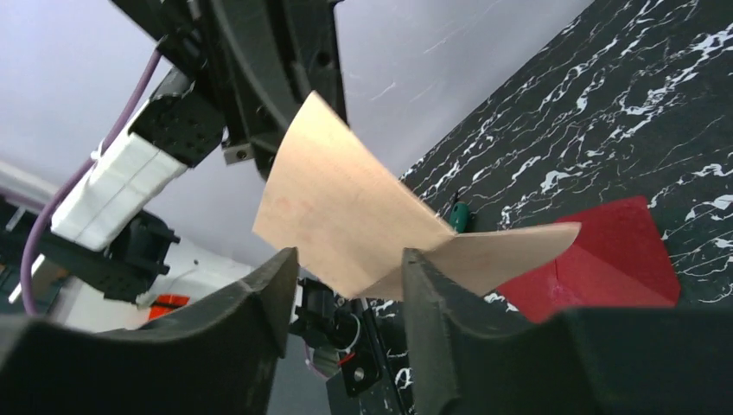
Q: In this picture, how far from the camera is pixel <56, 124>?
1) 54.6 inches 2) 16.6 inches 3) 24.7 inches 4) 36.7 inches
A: 3)
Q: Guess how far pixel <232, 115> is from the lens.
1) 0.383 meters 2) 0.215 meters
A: 2)
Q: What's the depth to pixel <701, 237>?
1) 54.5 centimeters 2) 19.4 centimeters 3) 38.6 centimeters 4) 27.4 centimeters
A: 3)
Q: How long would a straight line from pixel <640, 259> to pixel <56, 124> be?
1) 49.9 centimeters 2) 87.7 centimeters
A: 2)
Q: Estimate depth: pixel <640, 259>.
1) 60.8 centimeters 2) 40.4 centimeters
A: 2)
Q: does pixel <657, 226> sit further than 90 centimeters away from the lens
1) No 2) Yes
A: 1)
